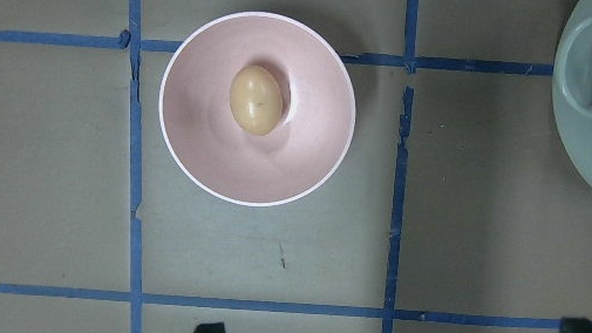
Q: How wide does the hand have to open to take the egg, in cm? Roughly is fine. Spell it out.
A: Four centimetres.
